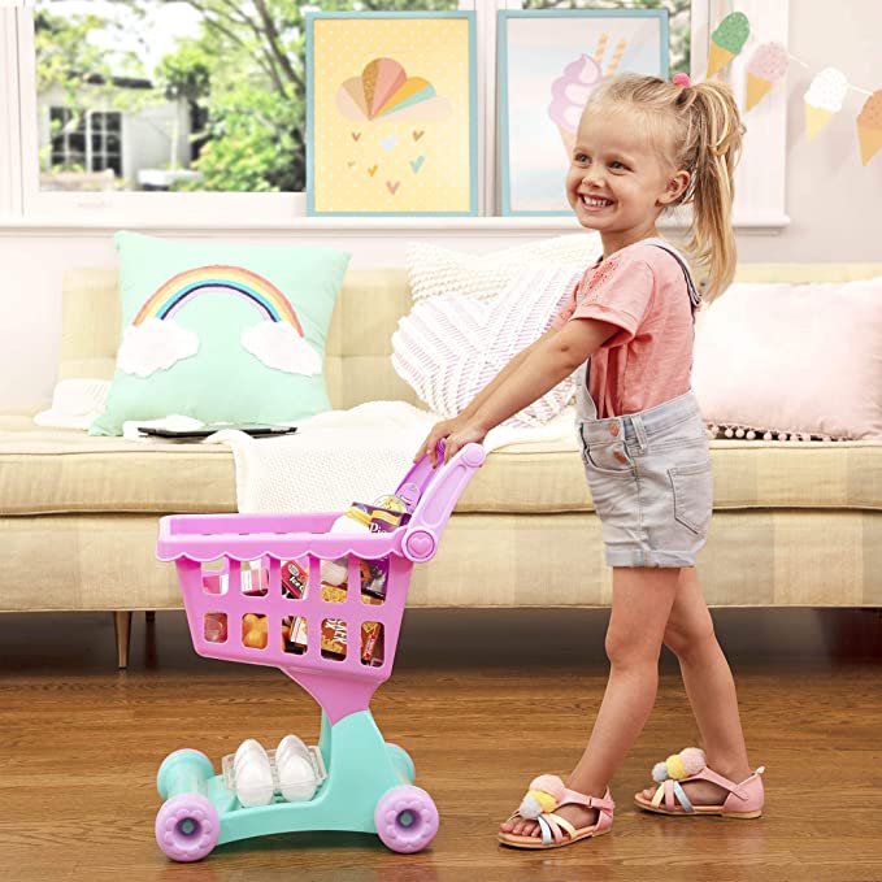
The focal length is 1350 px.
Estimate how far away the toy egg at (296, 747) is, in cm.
168.8
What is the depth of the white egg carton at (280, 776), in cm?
167.1
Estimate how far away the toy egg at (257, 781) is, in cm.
161.0
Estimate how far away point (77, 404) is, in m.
3.031
